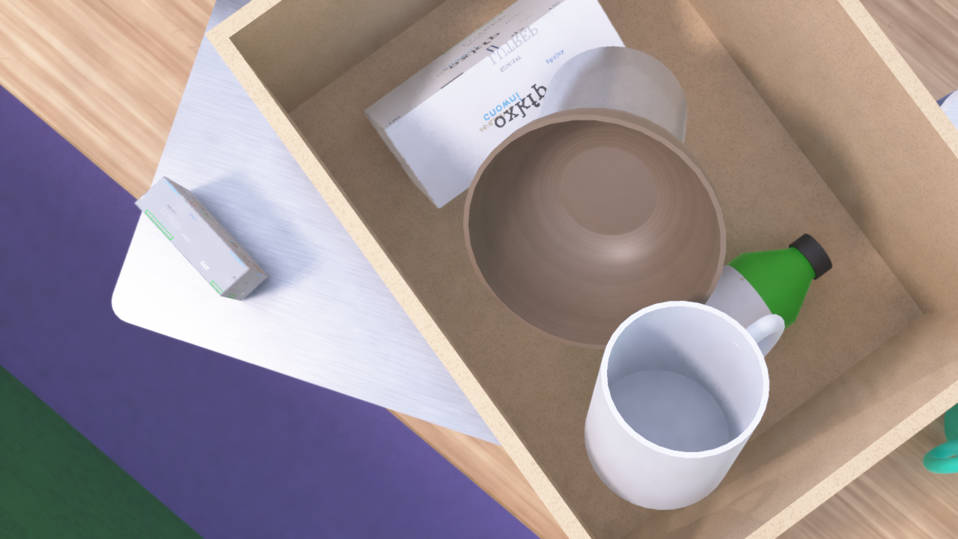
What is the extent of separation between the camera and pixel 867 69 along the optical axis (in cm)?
71.7

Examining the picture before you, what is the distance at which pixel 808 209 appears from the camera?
90.4cm

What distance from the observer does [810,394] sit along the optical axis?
895 mm

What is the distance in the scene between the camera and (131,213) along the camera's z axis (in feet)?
5.566

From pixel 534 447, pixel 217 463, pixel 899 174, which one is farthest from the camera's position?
pixel 217 463

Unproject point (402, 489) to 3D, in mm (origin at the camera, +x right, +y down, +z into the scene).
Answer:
(-101, 289, 1672)

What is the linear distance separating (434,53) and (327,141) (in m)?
0.099

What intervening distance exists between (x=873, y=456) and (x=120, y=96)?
1.875 ft

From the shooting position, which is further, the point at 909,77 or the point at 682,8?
the point at 682,8

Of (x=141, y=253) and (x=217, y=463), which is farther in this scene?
(x=217, y=463)

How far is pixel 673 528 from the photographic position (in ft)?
2.644

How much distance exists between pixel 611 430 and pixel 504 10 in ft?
1.153

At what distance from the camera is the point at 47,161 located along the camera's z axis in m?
1.701

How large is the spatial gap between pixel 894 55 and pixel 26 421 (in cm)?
119.8

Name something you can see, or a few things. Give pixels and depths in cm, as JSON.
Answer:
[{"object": "box", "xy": [483, 90], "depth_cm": 80.7}, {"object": "bowl", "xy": [593, 223], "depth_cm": 76.2}]

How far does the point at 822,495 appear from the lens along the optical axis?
0.675m

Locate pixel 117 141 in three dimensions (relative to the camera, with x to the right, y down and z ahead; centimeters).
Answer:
(-26.0, -9.2, 91.2)

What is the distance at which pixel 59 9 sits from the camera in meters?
0.919
